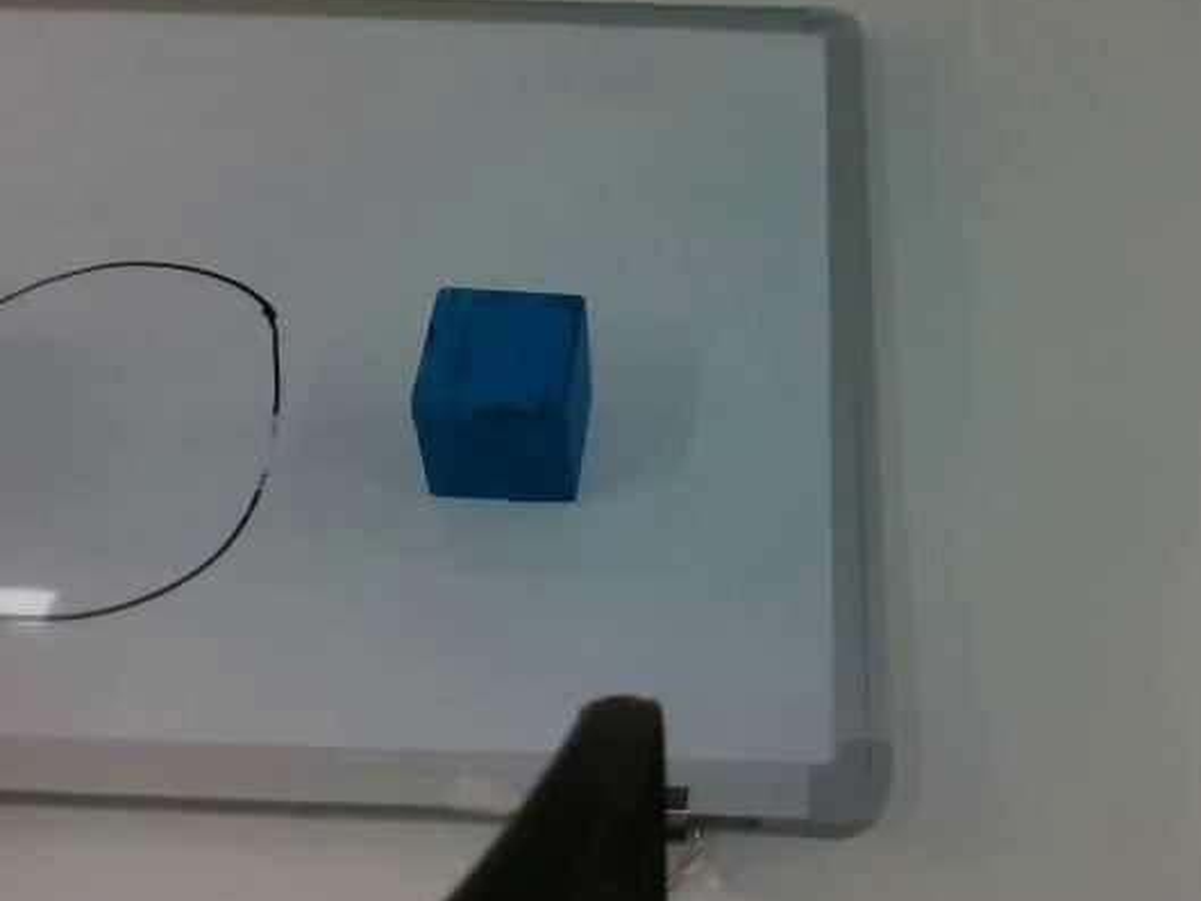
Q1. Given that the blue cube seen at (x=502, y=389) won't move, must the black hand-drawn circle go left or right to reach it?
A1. right

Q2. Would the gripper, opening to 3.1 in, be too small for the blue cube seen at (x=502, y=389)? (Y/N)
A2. N

